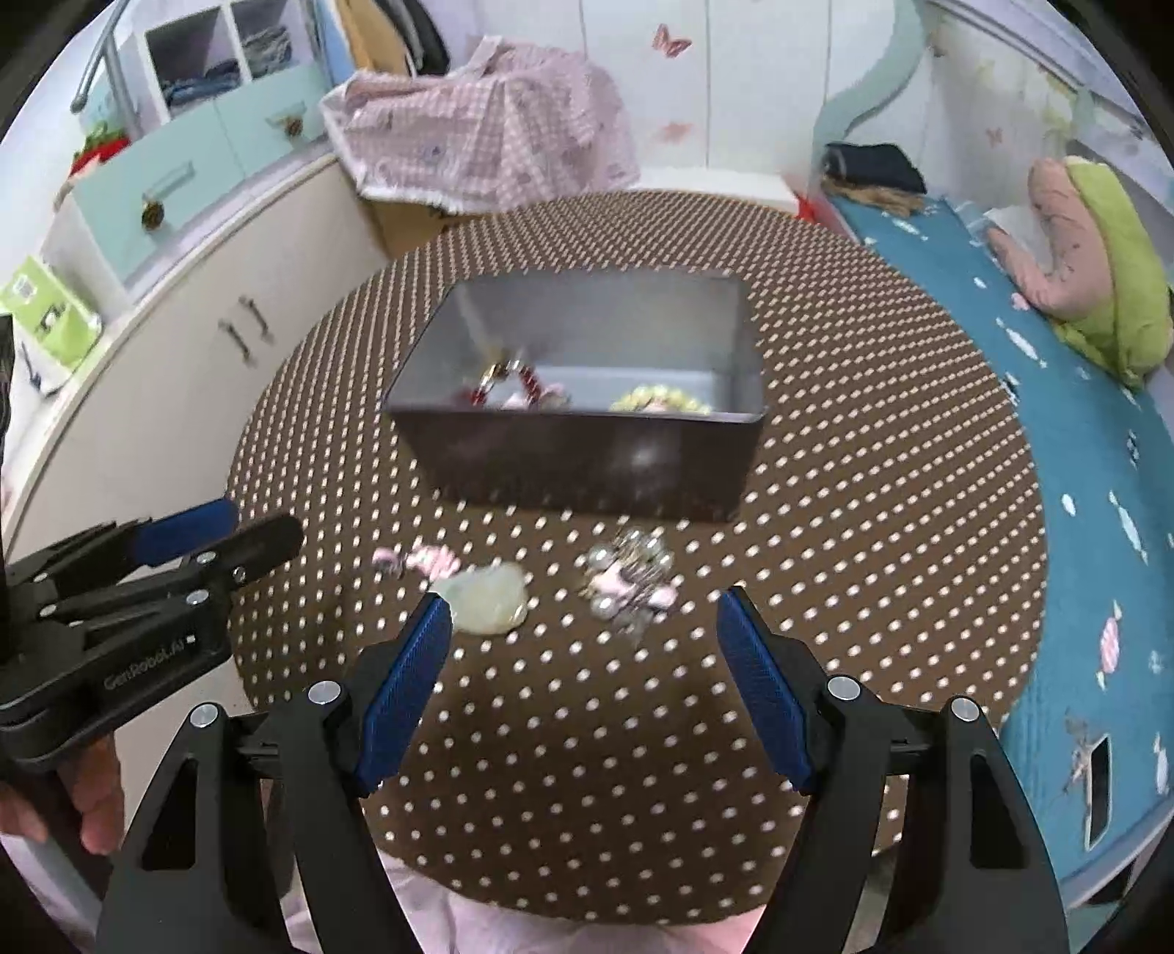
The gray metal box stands 6.7 cm high.
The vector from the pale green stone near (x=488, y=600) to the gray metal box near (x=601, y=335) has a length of 14.6 cm.
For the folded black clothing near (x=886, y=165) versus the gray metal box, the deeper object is the folded black clothing.
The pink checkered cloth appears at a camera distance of 69.0 cm.
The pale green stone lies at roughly 17.8 cm from the camera.
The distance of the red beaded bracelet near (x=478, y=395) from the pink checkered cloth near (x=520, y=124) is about 81.3 cm.
